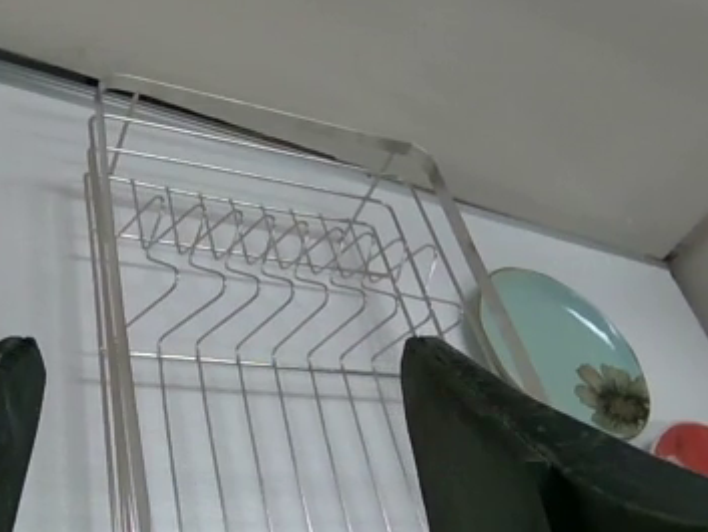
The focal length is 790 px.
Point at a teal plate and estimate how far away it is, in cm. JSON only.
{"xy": [584, 358], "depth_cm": 77.8}
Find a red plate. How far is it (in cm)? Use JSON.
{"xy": [698, 448], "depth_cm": 74.2}
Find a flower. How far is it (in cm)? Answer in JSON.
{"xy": [610, 392], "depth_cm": 75.6}
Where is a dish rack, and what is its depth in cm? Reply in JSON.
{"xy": [267, 274], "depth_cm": 67.0}
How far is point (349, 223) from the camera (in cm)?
76.0
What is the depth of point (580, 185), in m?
0.932
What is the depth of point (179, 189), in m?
0.689
